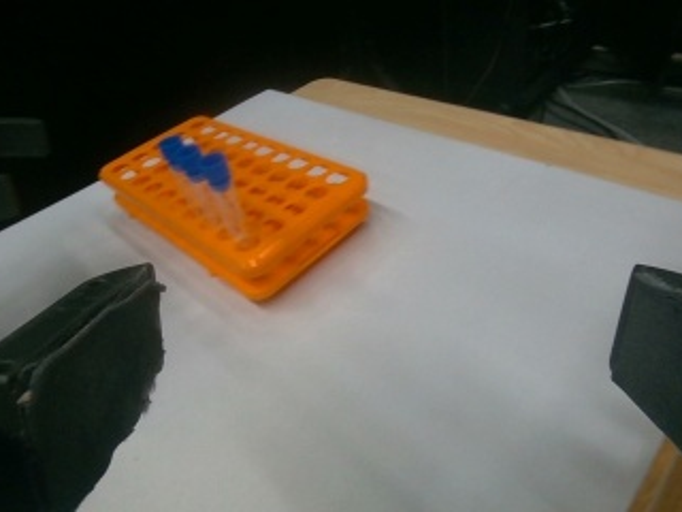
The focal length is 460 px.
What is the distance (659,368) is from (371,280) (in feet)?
0.856

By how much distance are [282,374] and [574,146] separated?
35.9 centimetres

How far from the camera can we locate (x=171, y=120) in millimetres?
1135

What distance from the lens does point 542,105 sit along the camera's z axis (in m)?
1.714

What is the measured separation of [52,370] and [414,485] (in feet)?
0.679

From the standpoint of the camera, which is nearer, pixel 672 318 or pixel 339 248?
pixel 672 318

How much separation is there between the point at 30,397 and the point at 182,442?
0.767 ft

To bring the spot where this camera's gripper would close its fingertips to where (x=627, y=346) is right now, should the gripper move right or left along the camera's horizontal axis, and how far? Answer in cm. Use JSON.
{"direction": "right", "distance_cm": 4.2}

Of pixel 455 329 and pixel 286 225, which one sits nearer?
pixel 455 329

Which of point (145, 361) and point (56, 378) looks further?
point (145, 361)

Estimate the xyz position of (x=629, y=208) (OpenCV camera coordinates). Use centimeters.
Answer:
(21.5, -3.6, 34.4)

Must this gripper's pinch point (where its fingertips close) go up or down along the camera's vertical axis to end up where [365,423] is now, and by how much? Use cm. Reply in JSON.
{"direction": "down", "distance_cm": 8.4}

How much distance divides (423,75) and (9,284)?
1.412 meters

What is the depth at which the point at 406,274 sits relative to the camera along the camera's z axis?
0.333m

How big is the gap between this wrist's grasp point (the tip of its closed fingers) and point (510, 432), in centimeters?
16.9

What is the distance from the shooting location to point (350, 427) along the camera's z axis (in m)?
0.254

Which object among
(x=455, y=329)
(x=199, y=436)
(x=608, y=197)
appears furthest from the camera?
(x=608, y=197)

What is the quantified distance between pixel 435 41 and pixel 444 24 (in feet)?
0.183

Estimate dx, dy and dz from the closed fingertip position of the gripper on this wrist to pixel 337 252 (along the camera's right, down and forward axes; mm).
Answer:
(-11, -11, 250)

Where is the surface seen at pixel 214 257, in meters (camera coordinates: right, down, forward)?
(-0.090, 0.001, 0.329)

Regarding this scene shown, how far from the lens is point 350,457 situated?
0.242 m

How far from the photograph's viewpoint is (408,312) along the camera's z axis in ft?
1.005

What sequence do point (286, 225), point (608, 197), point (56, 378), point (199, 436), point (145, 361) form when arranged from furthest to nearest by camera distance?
1. point (608, 197)
2. point (286, 225)
3. point (199, 436)
4. point (145, 361)
5. point (56, 378)

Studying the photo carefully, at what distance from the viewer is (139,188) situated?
39.3cm

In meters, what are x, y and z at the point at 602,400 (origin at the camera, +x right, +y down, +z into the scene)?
(0.137, 0.075, 0.242)

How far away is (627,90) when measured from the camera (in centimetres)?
168.5

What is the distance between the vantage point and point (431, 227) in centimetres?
36.6
